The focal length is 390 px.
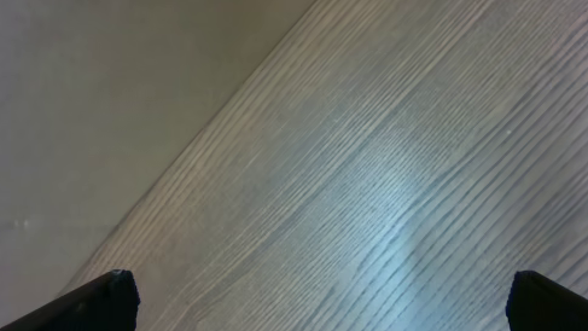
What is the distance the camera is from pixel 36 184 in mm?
399

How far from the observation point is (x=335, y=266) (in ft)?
1.399

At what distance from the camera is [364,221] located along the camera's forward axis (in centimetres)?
42.2

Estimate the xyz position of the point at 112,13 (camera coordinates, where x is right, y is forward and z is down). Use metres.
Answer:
(-0.148, 0.324, -0.125)

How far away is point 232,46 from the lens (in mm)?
446

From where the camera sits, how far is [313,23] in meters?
0.479

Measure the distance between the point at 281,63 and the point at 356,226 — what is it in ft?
0.721

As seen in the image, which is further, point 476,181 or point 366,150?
point 366,150

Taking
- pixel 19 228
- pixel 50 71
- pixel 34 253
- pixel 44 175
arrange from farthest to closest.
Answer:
pixel 34 253, pixel 19 228, pixel 44 175, pixel 50 71

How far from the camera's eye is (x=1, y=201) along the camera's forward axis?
1.263ft

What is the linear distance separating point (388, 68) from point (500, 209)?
191 millimetres

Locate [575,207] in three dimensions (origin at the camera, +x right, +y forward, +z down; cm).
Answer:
(26.3, 35.0, 3.9)

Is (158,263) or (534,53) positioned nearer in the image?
(534,53)

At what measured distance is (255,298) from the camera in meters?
0.455

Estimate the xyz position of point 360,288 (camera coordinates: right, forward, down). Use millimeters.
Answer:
(71, 413, 129)

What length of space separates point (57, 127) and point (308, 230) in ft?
0.877

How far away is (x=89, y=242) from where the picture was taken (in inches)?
20.75

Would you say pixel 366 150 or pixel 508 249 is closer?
pixel 508 249

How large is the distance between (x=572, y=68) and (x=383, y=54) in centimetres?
19.1

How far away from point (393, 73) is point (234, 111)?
20.2 centimetres

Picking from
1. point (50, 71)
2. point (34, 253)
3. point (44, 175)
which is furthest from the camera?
point (34, 253)

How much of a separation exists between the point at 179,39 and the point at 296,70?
147 millimetres

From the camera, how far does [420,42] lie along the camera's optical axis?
425 millimetres
